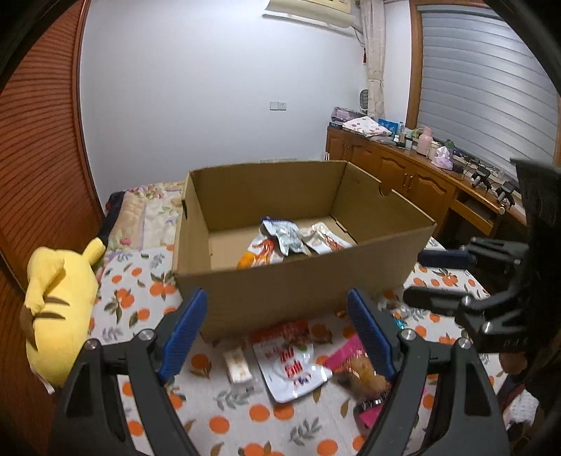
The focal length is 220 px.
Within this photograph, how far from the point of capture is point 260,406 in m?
0.16

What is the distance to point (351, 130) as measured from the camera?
5.626 feet

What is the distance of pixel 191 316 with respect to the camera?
90mm

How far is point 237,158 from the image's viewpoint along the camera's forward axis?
80.44 inches

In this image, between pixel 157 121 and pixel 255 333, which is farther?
pixel 157 121

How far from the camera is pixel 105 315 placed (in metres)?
0.22

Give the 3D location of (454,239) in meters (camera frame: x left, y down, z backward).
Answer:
(-1.408, 0.055, -1.296)

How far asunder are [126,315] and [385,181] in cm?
182.6

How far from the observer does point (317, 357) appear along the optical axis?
0.21 meters

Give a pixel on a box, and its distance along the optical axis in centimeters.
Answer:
(280, 298), 19.9 centimeters

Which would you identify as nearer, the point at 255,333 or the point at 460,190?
the point at 255,333

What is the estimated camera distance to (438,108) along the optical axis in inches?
48.91

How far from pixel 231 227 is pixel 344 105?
2.33 metres

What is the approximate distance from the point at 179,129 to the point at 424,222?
2.01m

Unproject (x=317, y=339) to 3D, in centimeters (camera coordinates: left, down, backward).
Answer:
(-4.7, 12.9, -23.4)

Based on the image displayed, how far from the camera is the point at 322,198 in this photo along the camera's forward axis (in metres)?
0.43

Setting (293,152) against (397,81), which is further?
(293,152)

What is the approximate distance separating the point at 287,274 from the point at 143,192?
1189mm
